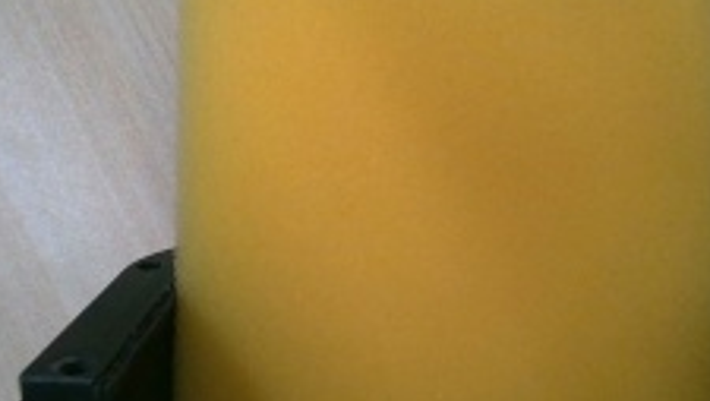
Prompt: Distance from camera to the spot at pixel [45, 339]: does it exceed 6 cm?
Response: Yes

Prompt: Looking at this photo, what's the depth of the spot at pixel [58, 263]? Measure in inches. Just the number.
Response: 5.3

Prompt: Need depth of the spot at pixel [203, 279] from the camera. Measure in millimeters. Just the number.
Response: 80

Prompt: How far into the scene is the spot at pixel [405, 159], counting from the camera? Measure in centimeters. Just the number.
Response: 7.9

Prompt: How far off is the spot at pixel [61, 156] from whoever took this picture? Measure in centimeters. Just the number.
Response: 13.8

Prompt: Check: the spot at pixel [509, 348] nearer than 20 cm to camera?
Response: Yes

